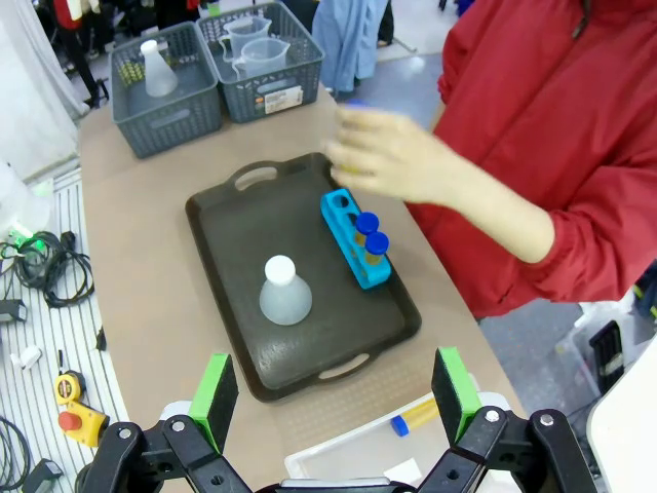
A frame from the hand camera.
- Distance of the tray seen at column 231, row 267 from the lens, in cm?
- 61.9 cm from the camera.
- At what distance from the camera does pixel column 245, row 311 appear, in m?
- It's roughly 0.589 m from the lens.
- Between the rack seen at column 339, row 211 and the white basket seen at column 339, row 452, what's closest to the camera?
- It's the white basket.
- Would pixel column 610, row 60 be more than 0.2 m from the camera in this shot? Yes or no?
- yes
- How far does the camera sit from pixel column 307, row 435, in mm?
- Close to 514 mm.
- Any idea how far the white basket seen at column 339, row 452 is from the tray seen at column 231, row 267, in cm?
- Estimated: 34.7 cm.
